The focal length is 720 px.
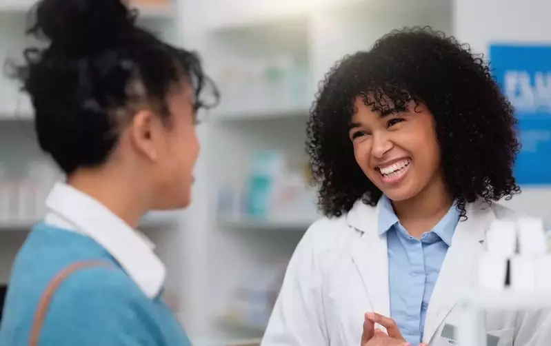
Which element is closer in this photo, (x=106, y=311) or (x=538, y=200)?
(x=106, y=311)

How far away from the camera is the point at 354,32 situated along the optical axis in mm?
2869

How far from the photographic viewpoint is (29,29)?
0.99 metres

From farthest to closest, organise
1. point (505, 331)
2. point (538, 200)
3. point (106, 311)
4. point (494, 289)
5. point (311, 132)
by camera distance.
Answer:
point (538, 200), point (311, 132), point (505, 331), point (494, 289), point (106, 311)

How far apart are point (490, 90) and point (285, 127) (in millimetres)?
1886

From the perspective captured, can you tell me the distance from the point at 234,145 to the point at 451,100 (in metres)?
1.96

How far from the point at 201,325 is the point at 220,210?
0.56 meters

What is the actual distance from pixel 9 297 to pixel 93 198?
0.17 meters

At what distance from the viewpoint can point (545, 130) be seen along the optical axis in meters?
2.42

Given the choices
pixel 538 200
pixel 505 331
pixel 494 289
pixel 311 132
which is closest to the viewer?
pixel 494 289

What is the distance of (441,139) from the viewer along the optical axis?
1.60 meters

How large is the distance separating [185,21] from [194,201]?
2.85 feet

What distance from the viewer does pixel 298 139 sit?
11.3 ft

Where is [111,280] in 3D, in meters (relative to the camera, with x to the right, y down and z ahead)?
(-0.20, 0.13, 0.88)

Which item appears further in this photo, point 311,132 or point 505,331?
point 311,132

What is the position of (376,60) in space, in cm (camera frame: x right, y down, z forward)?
(23, -25, 163)

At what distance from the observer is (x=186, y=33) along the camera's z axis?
345 centimetres

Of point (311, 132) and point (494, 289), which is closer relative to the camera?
point (494, 289)

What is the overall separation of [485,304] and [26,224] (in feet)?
8.32

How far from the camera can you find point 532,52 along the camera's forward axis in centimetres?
240

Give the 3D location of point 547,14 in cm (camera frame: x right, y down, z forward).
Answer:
(91, -53, 242)

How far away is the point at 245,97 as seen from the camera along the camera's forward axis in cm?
338

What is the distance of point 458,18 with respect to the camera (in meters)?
2.37
